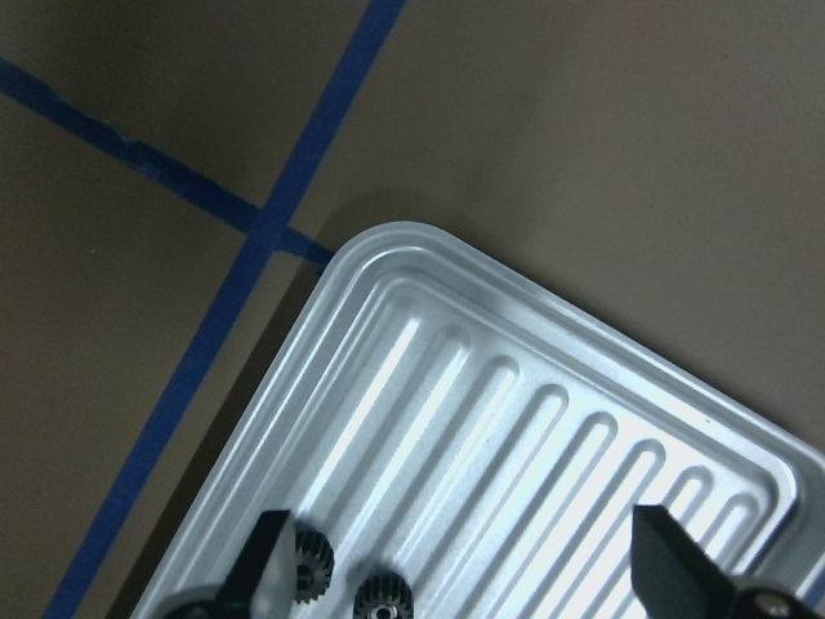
(1) vertical gripper-frame offset to the small dark bearing gear at x=384, y=596? Use mm.
Solution: About 48 mm down.
(2) how far to strafe and how far to raise or lower to aim at the ribbed metal tray at x=471, y=435
Use mm.
Solution: Needs 8 mm to the right and 7 mm up to point at the ribbed metal tray at x=471, y=435.
(3) The small dark bearing gear at x=384, y=596 is to the right of the end effector, true? (Y/N)
Solution: N.
(4) fingertips to the small dark bearing gear at x=384, y=596, forward component along the tool axis only? Use mm.
Solution: That'd be 44 mm.
